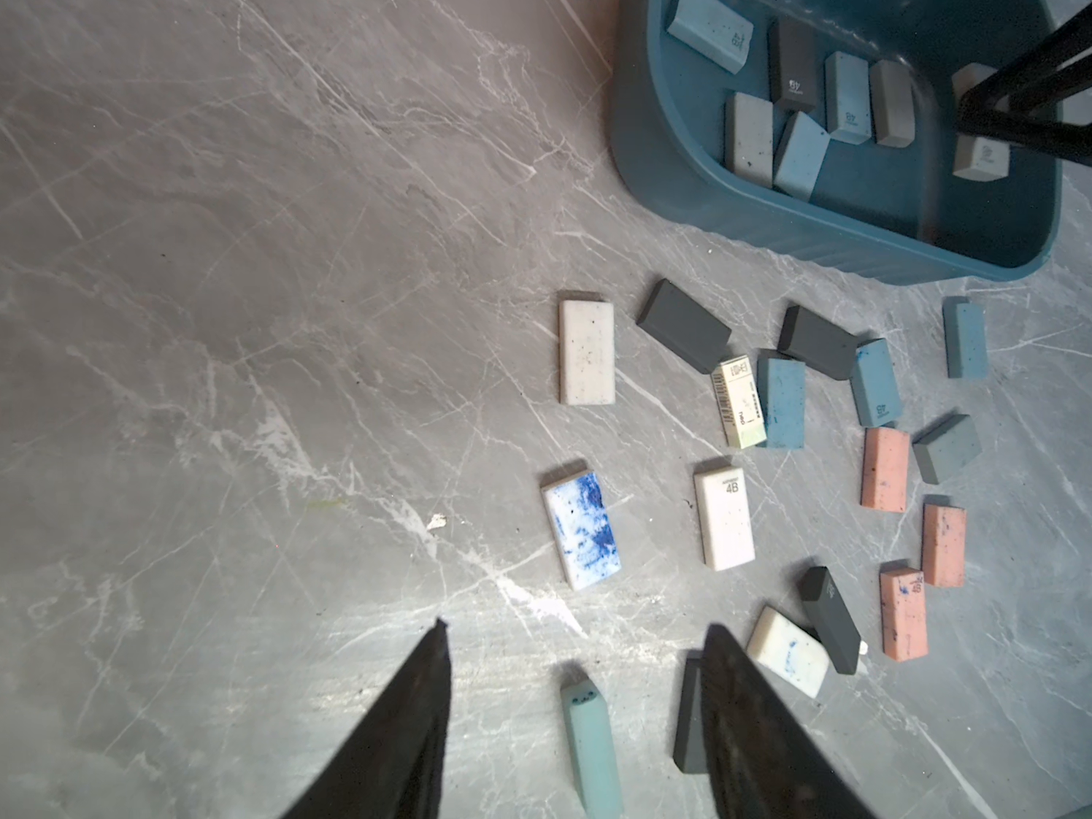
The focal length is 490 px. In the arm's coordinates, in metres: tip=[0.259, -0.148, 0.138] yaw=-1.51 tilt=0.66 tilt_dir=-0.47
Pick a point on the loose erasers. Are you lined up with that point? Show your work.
Loose erasers: pixel (727, 531)
Where the gripper would land if it went straight down: (476, 528)
Error right in the picture ≈ 0.121 m
Error up in the picture ≈ -0.008 m
Picture right, in the arm's axes = (cos(yaw), sin(yaw)) = (cos(-1.51), sin(-1.51)) = (0.061, -0.998)
Picture up, in the arm's axes = (-sin(yaw), cos(yaw)) = (0.998, 0.061)
Move = error right × picture right + error up × picture up = 0.121 × (0.061, -0.998) + (-0.008) × (0.998, 0.061) = (-0.001, -0.121) m
Target = tip + move = (0.259, -0.148) + (-0.001, -0.121) = (0.258, -0.269) m
Distance to move = √((-0.001)² + (-0.121)²) = 0.121 m
Lined up (within 0.02 m)? 0.121 ≥ 0.02, so no
